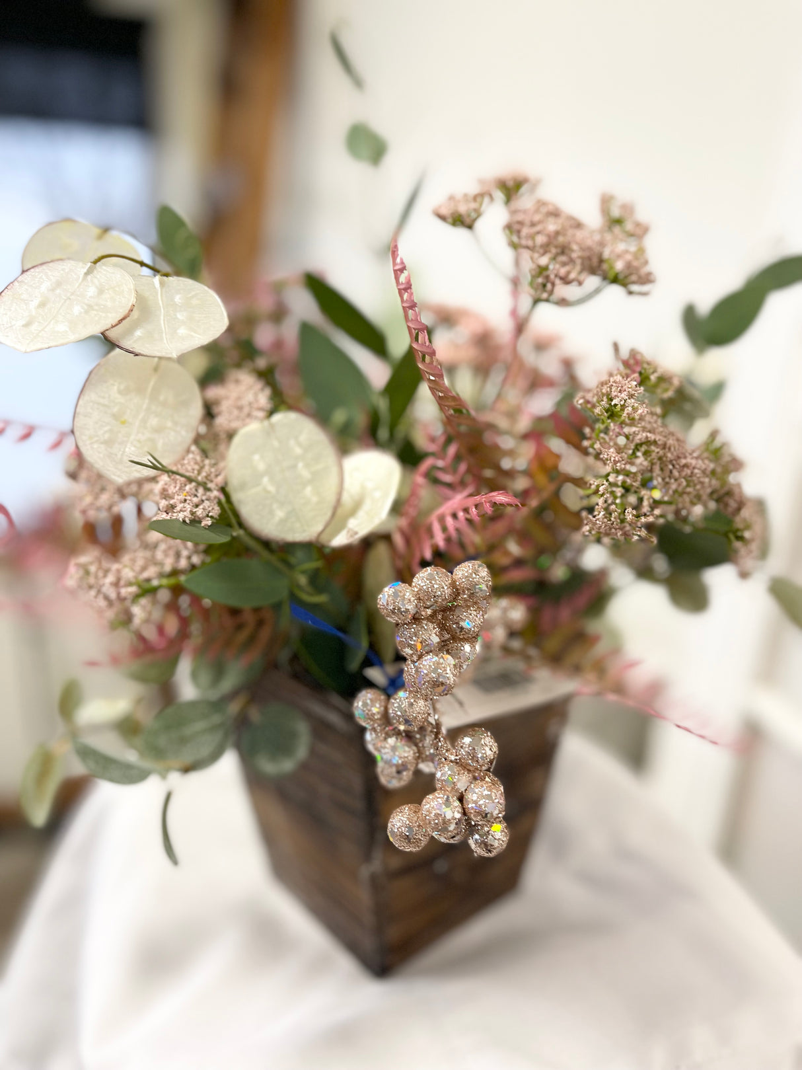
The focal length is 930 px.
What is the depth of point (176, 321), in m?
0.316
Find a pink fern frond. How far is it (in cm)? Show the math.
Pixel: (437, 385)
Opposite edges: (392, 244), (487, 475)
Apparent size = √((487 − 392)² + (475 − 244)²) = 250 px
Actual size ≈ 8.7 cm
Depth = focal length × actual size / apparent size = 930 × 8.7 / 250 = 32.4 cm
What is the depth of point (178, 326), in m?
0.315
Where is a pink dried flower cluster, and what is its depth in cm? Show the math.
Pixel: (558, 236)
Opposite edges: (447, 200), (653, 275)
Apparent size = √((653 − 447)² + (275 − 200)²) = 219 px
Actual size ≈ 8.3 cm
Depth = focal length × actual size / apparent size = 930 × 8.3 / 219 = 35.2 cm
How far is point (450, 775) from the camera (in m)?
0.302
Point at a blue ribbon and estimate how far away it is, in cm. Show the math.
Pixel: (350, 642)
Opposite edges: (290, 603), (403, 685)
Apparent size = √((403 − 290)² + (685 − 603)²) = 140 px
Actual size ≈ 5.1 cm
Depth = focal length × actual size / apparent size = 930 × 5.1 / 140 = 33.9 cm
